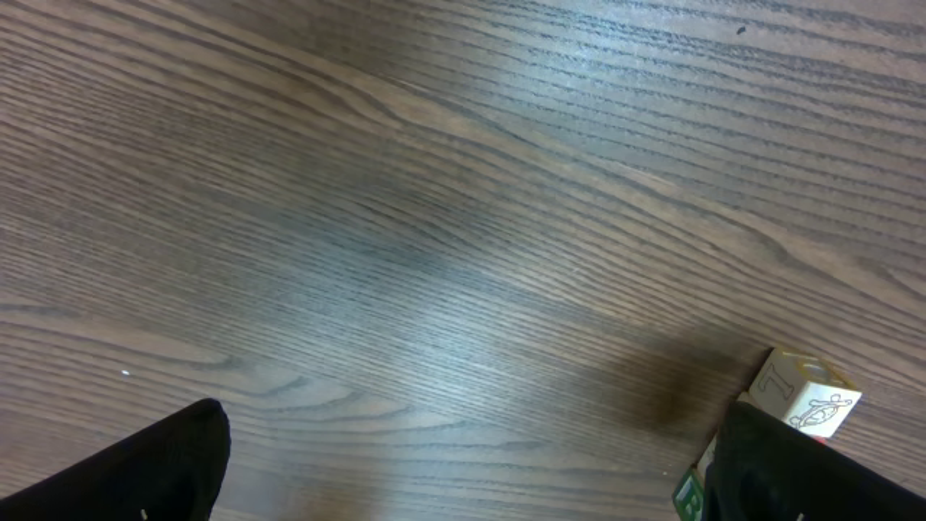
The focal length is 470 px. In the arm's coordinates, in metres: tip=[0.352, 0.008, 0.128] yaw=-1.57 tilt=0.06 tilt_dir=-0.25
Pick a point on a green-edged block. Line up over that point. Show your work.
Green-edged block: pixel (689, 491)
Where the gripper would land: (459, 220)
Gap right in the picture ≈ 0.141 m
Gap up in the picture ≈ -0.170 m
Picture right, in the arm's axes = (cos(yaw), sin(yaw)) = (cos(-1.57), sin(-1.57)) = (0.001, -1.000)
Picture up, in the arm's axes = (-sin(yaw), cos(yaw)) = (1.000, 0.001)
Move = gap right × picture right + gap up × picture up = 0.141 × (0.001, -1.000) + (-0.170) × (1.000, 0.001) = (-0.170, -0.141) m
New position = tip + move = (0.352, 0.008) + (-0.170, -0.141) = (0.182, -0.133) m
Length of the move = √((-0.170)² + (-0.141)²) = 0.221 m
Lined up before the move (within 0.02 m)? 0.221 ≥ 0.02, so no
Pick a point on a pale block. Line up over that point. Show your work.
Pale block: pixel (799, 390)
Where the gripper would land: (459, 220)
Gap right in the picture ≈ 0.168 m
Gap up in the picture ≈ -0.077 m
Picture right, in the arm's axes = (cos(yaw), sin(yaw)) = (cos(-1.57), sin(-1.57)) = (0.001, -1.000)
Picture up, in the arm's axes = (-sin(yaw), cos(yaw)) = (1.000, 0.001)
Move = gap right × picture right + gap up × picture up = 0.168 × (0.001, -1.000) + (-0.077) × (1.000, 0.001) = (-0.077, -0.168) m
New position = tip + move = (0.352, 0.008) + (-0.077, -0.168) = (0.275, -0.160) m
Length of the move = √((-0.077)² + (-0.168)²) = 0.185 m
Lined up before the move (within 0.02 m)? 0.185 ≥ 0.02, so no
